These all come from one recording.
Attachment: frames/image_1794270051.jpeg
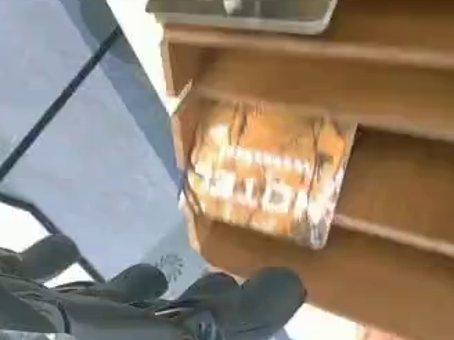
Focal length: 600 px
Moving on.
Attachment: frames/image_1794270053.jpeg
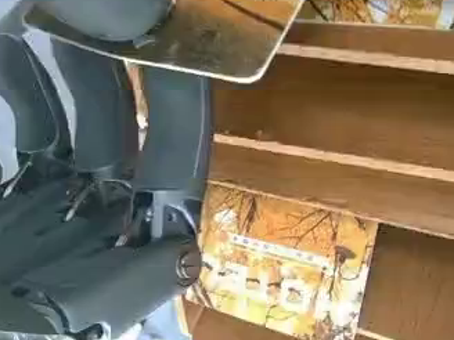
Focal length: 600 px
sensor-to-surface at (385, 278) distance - 19.4 cm
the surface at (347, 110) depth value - 17.2 cm
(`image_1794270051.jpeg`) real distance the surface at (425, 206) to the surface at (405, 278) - 2.8 cm
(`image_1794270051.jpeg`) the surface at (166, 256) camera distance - 145.2 cm
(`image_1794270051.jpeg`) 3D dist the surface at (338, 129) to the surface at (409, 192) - 2.8 cm
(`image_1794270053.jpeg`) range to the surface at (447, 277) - 18.7 cm
